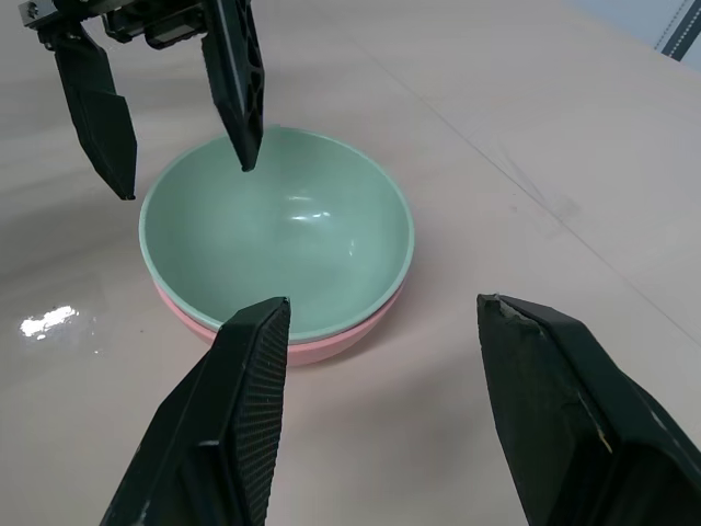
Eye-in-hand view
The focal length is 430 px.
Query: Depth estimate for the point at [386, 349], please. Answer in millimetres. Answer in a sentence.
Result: The point at [386, 349] lies at roughly 261mm from the camera.
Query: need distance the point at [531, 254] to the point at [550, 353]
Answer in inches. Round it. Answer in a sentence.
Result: The actual distance between the point at [531, 254] and the point at [550, 353] is close to 11in.
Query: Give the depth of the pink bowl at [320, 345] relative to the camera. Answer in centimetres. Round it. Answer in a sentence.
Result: From where the picture was taken, the pink bowl at [320, 345] is about 19cm away.
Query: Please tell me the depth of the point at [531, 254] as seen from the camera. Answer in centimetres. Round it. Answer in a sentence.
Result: The distance from the camera to the point at [531, 254] is 33cm.
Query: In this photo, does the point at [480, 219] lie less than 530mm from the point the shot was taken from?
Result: Yes
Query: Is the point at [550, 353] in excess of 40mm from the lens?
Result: Yes
